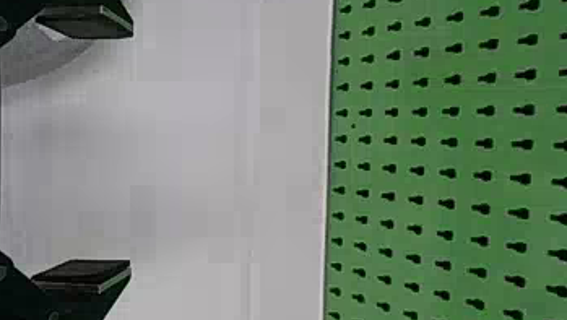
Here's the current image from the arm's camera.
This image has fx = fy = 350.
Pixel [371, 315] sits 25 inches from the camera.
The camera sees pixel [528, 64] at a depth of 19 inches.
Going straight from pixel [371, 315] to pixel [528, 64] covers 19 inches.
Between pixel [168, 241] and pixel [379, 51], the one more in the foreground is pixel [168, 241].
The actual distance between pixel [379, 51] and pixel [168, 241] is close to 19 inches.
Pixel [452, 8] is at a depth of 21 inches.
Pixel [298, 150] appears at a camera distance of 24 inches.
